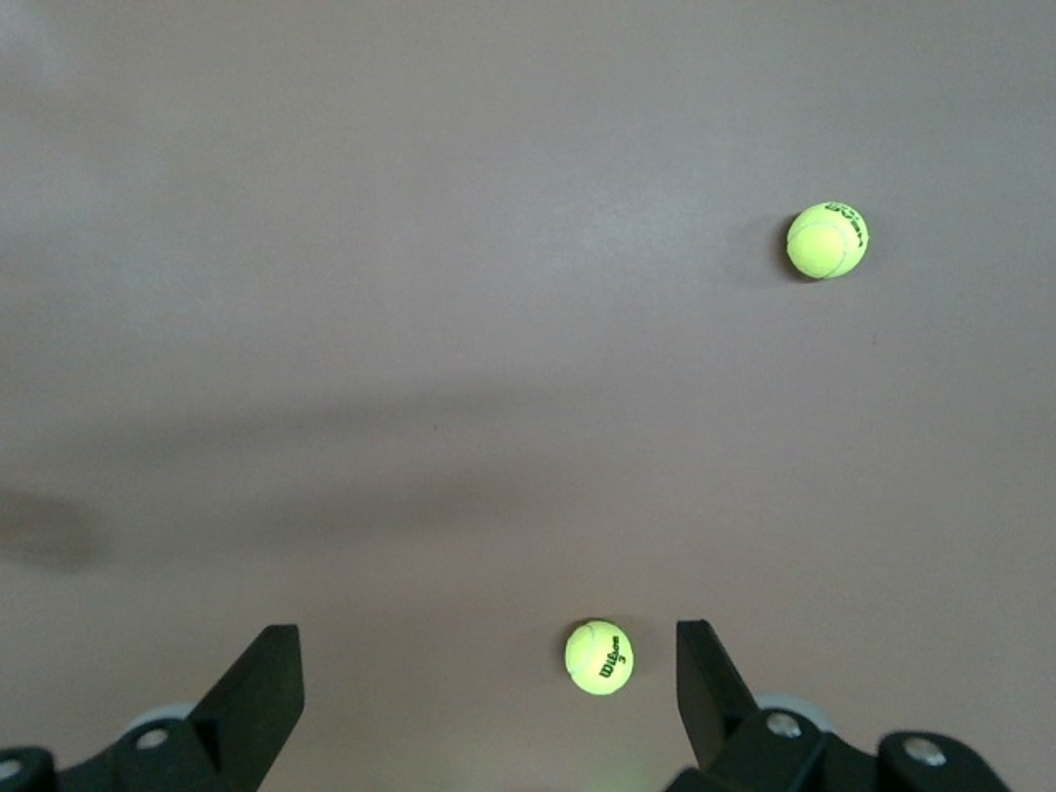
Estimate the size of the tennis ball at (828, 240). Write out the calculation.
Physical size ≈ 6.4 cm
Edges: (828, 203), (828, 278)
Apparent size = 278 - 203 = 75 px
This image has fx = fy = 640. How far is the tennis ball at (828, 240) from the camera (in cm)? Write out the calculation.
Distance from the camera = focal length · physical size / apparent size = 640 · 6.4 / 75 = 54.6 cm
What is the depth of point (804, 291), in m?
0.609
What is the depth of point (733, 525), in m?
0.647
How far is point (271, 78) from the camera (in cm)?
58.6
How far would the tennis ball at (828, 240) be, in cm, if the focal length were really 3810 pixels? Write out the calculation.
Distance from the camera = focal length · physical size / apparent size = 3810 · 6.4 / 75 = 325.1 cm
